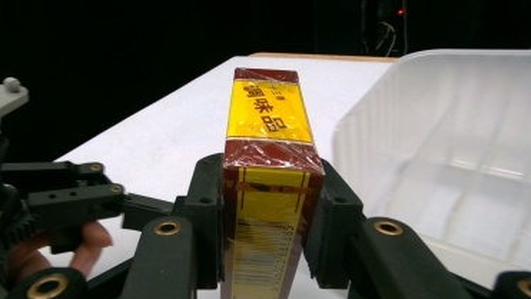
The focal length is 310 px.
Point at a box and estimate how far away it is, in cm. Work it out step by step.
Position in the image: (272, 162)
Edge pixels: (225, 203), (314, 204)
Apparent span = sqrt((314 - 225)^2 + (204 - 203)^2) = 89 px
Real span: about 2.3 cm
Distance = focal length * real span / apparent span = 310 * 2.3 / 89 = 8.0 cm
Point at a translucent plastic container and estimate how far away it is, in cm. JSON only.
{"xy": [434, 162], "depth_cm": 21.9}
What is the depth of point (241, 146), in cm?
8.3
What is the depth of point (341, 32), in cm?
151.6
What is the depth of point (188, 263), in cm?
5.9
